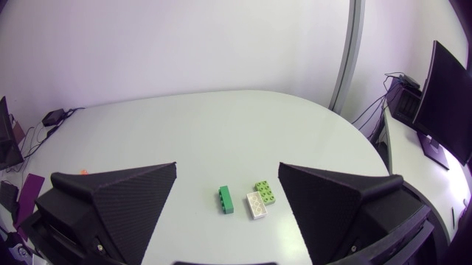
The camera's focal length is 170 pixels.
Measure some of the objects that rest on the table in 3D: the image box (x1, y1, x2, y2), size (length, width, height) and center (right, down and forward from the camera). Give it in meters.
- white toy brick: [246, 191, 267, 219], [0.067, 0.035, 0.023], [0.049, 0.175, 0.370] m

